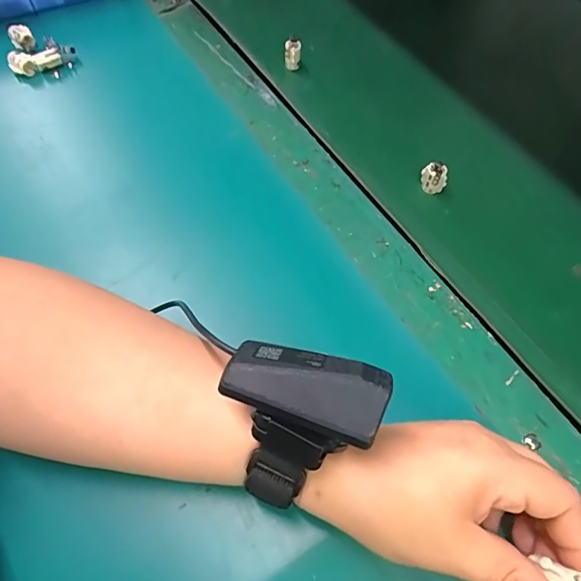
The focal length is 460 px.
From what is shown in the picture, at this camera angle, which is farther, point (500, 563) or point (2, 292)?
point (2, 292)

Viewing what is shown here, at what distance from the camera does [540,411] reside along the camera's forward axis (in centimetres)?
28.3

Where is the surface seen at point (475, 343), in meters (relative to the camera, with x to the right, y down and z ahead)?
(0.122, 0.035, 0.305)

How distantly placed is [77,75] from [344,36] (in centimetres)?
26.6

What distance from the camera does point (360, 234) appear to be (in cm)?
34.7

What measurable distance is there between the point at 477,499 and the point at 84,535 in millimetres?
208

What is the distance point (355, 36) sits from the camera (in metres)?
0.481

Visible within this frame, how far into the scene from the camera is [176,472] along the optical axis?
228mm

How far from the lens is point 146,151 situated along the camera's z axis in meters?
0.382

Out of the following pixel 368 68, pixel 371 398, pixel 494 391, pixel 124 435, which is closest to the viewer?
pixel 371 398

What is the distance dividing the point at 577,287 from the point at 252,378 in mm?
268

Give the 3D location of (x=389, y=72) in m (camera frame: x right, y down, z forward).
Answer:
(0.095, -0.211, 0.447)

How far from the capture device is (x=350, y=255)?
0.338 m

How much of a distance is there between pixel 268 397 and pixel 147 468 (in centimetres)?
8.5

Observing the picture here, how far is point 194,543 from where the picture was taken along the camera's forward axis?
0.822ft

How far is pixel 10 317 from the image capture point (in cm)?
22.9

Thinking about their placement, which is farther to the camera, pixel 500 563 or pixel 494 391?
pixel 494 391

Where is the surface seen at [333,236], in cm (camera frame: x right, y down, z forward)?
(3.2, -4.0, 34.7)

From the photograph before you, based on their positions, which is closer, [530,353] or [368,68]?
[530,353]

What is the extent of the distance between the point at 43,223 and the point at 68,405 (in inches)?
8.99

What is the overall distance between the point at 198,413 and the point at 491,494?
13.4 centimetres

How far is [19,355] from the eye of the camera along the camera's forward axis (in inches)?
8.70

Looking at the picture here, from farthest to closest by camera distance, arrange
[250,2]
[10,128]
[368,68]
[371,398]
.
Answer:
1. [250,2]
2. [368,68]
3. [10,128]
4. [371,398]
